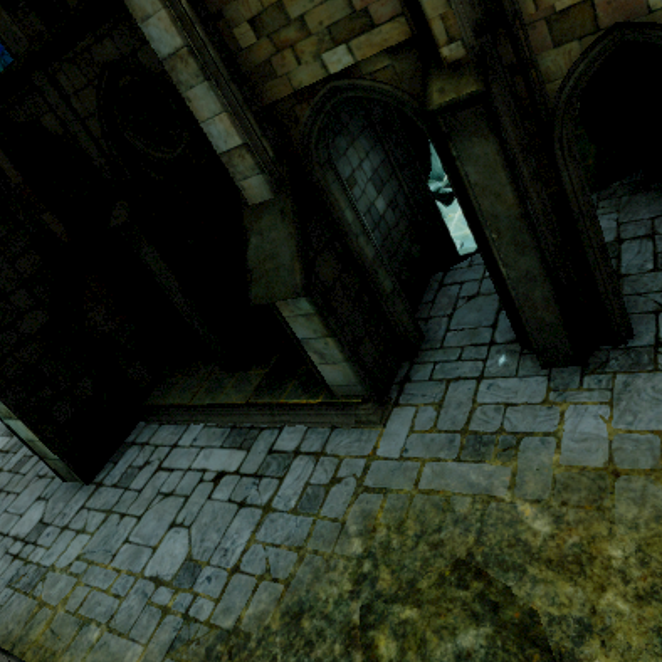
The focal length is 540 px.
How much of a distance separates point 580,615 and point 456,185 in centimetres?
454

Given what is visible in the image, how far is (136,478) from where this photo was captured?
33.1ft

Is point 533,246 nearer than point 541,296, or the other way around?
point 533,246

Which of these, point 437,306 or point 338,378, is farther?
point 437,306

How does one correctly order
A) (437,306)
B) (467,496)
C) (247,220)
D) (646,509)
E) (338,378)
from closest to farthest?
(646,509) < (467,496) < (247,220) < (338,378) < (437,306)

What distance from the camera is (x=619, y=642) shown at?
15.9 feet

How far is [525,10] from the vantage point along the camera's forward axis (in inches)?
192

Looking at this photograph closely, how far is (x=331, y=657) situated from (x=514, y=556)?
2134 millimetres

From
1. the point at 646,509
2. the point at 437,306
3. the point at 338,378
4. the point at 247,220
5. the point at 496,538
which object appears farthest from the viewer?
the point at 437,306

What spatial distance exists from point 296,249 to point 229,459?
13.5ft

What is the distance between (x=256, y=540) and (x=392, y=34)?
258 inches

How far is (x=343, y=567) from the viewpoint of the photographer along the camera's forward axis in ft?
21.8

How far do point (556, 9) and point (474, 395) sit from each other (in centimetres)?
484

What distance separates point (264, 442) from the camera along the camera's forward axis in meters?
9.09

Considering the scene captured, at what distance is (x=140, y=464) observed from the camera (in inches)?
409

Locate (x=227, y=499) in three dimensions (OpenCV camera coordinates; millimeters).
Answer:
(-1577, 2509, 8477)

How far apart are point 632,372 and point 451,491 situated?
2.64m

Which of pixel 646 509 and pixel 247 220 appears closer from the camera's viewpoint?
pixel 646 509

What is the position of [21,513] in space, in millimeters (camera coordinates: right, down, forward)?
(-6207, 3576, 11089)

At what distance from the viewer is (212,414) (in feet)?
33.8

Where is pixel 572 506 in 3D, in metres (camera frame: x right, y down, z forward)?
(2.49, 1.77, 5.88)

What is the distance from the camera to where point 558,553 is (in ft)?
18.4

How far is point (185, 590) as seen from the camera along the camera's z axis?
7.53m
